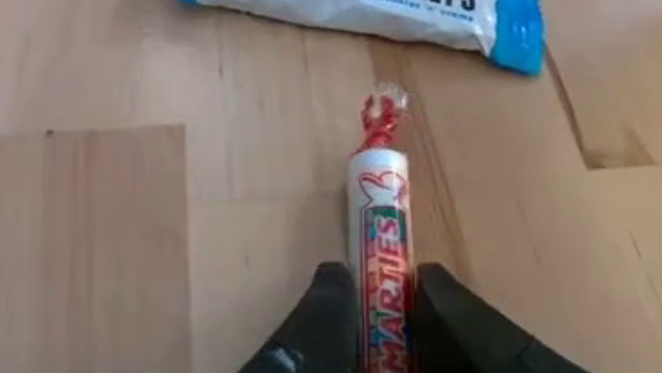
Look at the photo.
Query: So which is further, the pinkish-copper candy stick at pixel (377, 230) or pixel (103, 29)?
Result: Pixel (103, 29).
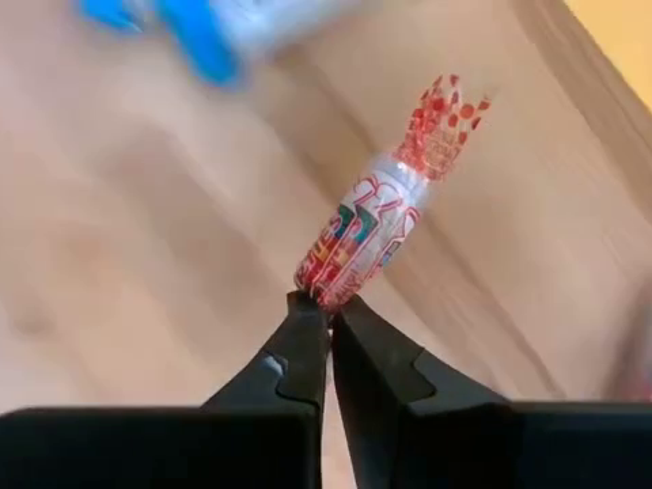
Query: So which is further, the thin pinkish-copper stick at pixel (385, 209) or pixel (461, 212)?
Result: Pixel (461, 212).
